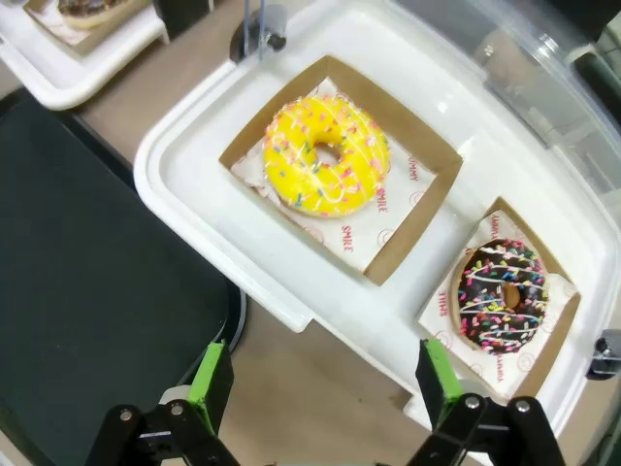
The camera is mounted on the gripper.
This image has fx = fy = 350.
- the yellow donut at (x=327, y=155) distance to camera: 25.9 cm
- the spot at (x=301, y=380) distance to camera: 24.9 cm
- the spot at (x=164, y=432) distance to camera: 8.5 cm
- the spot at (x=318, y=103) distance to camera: 24.1 cm
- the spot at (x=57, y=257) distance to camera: 23.5 cm
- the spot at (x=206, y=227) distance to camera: 23.9 cm
